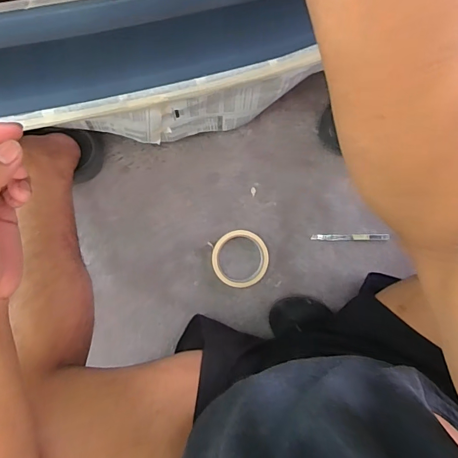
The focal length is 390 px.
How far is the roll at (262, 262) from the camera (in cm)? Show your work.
Opposite edges: (211, 258), (269, 258)
True size ≈ 10.1 cm
Size in pixels = 269 - 211 = 58 px
Distance from the camera = focal length × true size / size in pixels = 390 × 10.1 / 58 = 67.9 cm
